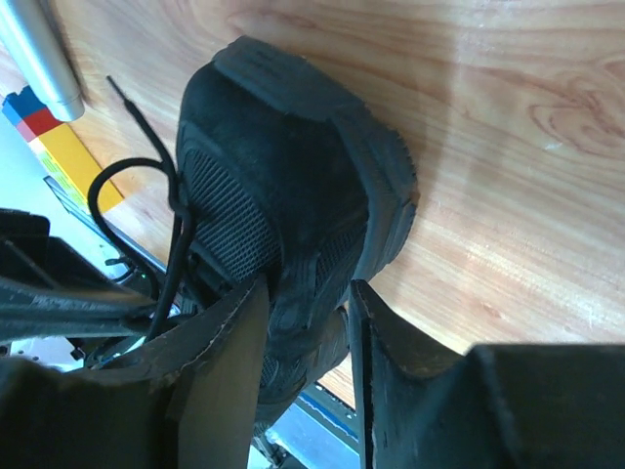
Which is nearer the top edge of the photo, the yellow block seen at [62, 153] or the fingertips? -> the yellow block seen at [62, 153]
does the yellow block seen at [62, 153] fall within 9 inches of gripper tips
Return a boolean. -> false
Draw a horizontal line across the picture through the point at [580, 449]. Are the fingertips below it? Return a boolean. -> false
